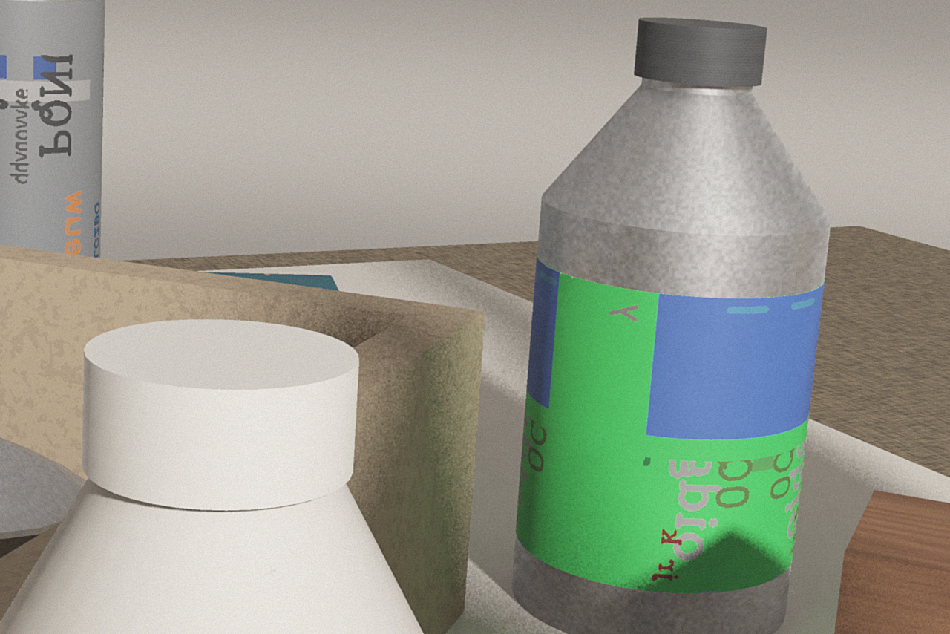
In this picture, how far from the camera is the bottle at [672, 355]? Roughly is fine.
approx. 40 cm

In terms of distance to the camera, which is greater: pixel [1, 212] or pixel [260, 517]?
pixel [1, 212]

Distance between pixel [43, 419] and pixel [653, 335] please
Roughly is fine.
approx. 15 cm

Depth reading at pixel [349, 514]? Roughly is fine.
approx. 20 cm

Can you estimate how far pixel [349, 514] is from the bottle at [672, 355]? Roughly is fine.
approx. 21 cm

